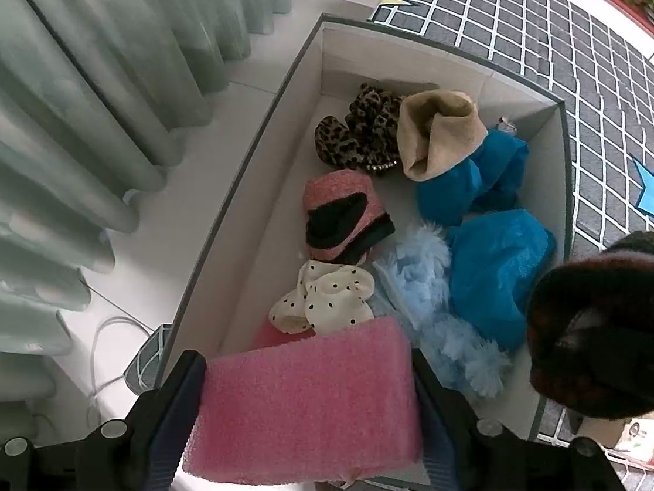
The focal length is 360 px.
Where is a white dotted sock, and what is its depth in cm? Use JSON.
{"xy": [322, 302], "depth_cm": 19.2}
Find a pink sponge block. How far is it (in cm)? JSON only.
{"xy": [304, 411], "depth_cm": 9.0}
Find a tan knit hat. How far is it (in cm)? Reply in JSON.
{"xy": [433, 135], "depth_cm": 20.6}
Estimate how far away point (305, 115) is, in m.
0.279
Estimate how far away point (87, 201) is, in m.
0.685
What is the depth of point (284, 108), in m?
0.215
